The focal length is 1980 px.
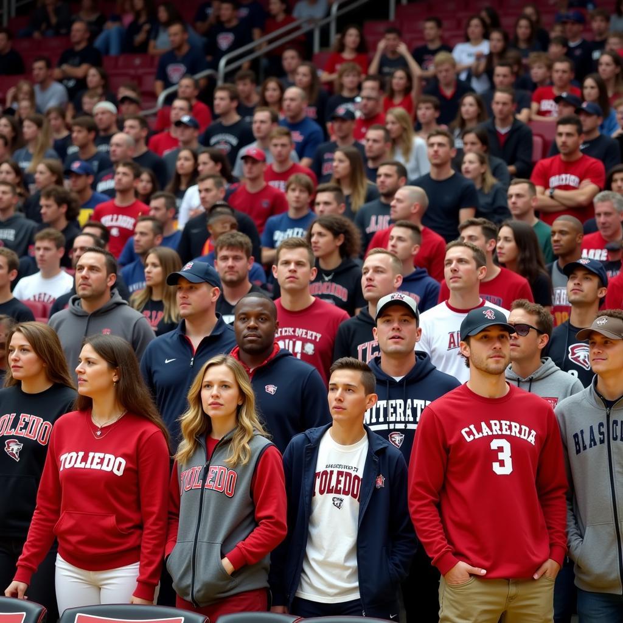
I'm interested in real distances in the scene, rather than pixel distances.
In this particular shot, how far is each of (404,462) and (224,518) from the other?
0.90 meters

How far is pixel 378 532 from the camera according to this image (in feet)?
27.8

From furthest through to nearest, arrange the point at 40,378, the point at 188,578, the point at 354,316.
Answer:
the point at 354,316 > the point at 40,378 > the point at 188,578

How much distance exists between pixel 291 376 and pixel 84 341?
109cm

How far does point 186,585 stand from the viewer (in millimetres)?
8280

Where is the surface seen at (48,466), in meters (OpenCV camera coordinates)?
(-1.20, 0.71, 9.05)

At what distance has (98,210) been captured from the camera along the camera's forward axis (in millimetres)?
18975

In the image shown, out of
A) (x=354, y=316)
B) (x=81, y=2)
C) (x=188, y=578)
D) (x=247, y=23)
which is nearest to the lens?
(x=188, y=578)

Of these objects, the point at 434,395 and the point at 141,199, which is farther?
the point at 141,199

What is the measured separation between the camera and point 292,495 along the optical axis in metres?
8.79

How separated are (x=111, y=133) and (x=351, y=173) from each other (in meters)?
6.86

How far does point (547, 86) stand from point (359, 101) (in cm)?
212

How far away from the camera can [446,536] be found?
8.30 meters

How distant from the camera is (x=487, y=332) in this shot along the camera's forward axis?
28.1 ft

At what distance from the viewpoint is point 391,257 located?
464 inches

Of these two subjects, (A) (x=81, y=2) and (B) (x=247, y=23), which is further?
(A) (x=81, y=2)

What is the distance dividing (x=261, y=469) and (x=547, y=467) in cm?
123

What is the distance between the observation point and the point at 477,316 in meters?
8.60

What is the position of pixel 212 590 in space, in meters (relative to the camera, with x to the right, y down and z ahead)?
(-0.41, 1.16, 8.21)

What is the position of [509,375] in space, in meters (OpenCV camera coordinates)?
(1.01, 0.33, 10.11)

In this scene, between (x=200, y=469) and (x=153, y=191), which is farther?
(x=153, y=191)

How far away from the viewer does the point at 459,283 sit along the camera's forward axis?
11.3 m

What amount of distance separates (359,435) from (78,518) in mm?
1300
